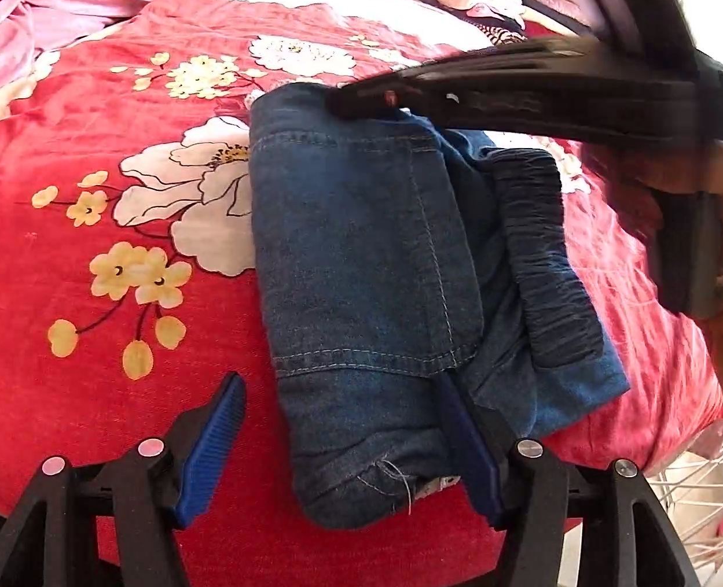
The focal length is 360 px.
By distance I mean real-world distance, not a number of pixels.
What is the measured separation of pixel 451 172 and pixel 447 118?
0.045 meters

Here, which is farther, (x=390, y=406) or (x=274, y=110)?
(x=274, y=110)

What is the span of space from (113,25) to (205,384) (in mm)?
710

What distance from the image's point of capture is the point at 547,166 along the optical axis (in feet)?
0.454

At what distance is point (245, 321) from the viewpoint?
5.44 inches

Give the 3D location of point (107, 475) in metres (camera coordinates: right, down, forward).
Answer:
(-0.060, 0.044, 0.061)

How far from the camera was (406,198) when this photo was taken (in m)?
0.136

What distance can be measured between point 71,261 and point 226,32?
41.4cm

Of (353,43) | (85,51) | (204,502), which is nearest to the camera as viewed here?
(204,502)

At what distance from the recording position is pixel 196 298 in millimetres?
136

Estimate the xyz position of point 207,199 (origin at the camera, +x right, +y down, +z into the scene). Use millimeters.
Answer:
(-76, -47, 161)

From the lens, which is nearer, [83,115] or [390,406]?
[390,406]

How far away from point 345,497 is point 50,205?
7.72 inches

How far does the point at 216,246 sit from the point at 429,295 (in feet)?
0.312

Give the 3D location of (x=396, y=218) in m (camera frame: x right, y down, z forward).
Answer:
(0.013, -0.028, 0.133)

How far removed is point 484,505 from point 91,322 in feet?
0.500

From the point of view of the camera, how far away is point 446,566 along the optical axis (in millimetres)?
123

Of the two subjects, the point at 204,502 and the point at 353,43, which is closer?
the point at 204,502

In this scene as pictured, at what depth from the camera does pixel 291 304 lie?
0.116m

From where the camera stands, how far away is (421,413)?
10.9 cm

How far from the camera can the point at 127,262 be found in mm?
132

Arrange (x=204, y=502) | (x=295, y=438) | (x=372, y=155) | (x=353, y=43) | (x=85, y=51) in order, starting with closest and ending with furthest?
(x=204, y=502) < (x=295, y=438) < (x=372, y=155) < (x=85, y=51) < (x=353, y=43)

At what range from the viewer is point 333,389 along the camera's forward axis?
0.106 metres
